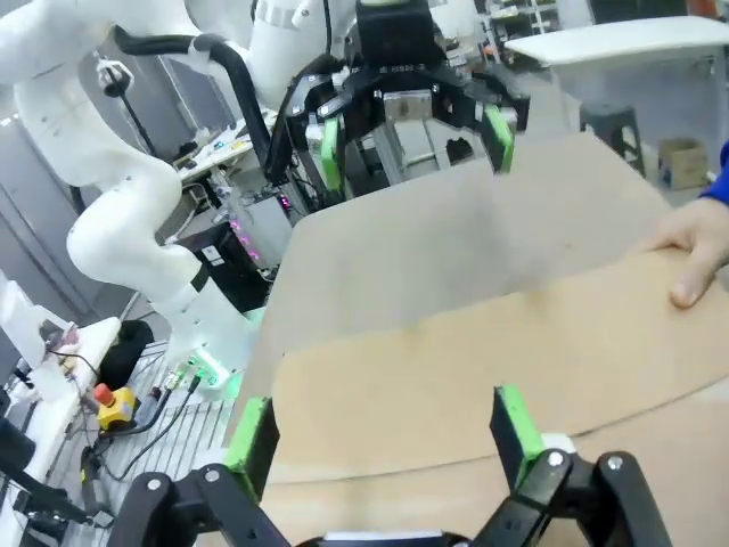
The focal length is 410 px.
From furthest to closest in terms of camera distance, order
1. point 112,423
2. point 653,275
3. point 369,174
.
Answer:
point 369,174 > point 112,423 > point 653,275

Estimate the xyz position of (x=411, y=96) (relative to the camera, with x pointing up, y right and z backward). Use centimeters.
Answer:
(11.7, 2.9, -23.7)

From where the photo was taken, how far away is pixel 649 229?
41.8cm

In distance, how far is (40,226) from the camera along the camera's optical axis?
2.575 meters

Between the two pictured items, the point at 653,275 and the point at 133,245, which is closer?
the point at 653,275

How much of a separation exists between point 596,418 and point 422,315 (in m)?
0.276

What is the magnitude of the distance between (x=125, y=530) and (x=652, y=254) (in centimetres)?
34.7

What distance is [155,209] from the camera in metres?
0.584

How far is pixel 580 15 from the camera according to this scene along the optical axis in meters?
3.448

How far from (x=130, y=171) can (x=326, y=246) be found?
0.349 metres

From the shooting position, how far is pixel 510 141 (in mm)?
197

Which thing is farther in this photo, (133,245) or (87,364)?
(87,364)

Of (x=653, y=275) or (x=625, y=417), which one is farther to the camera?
(x=653, y=275)

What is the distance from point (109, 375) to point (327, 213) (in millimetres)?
871

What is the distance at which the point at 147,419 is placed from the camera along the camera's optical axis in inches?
26.85

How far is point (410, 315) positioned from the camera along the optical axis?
1.540ft

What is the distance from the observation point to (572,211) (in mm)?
502

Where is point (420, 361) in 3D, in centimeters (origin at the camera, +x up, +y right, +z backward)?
(-5.4, 3.8, -27.9)

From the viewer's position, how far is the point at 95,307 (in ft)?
9.667

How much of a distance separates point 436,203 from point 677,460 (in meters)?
0.546

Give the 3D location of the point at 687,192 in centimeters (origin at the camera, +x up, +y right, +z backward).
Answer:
(48.6, 170.1, -165.7)

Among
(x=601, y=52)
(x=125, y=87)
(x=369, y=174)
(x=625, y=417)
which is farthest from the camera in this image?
(x=369, y=174)

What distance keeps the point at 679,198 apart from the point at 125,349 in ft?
8.230
